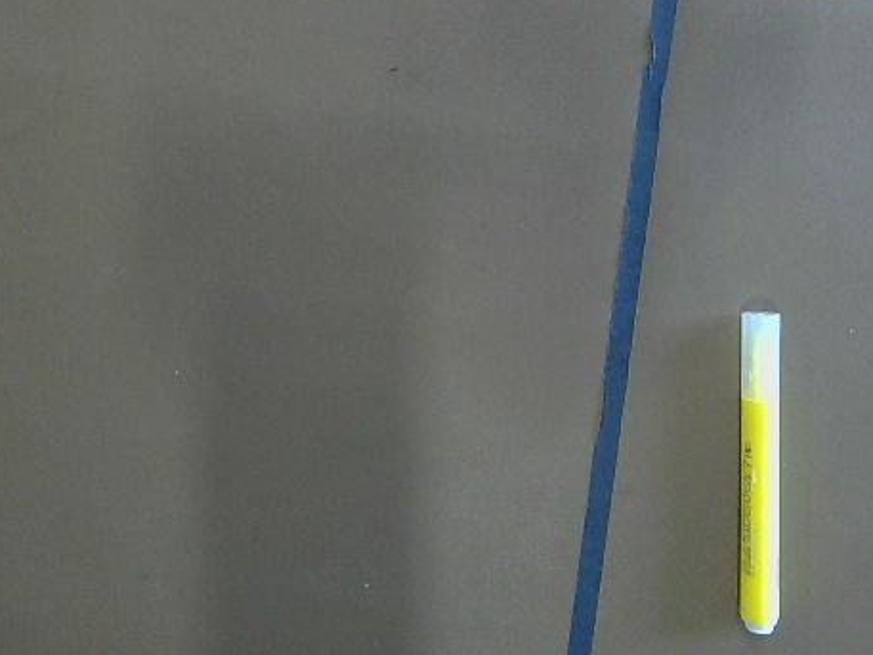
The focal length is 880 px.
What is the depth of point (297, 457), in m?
0.376
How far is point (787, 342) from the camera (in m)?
0.374
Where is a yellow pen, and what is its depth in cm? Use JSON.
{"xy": [759, 327], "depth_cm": 37.2}
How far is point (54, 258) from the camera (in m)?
0.374
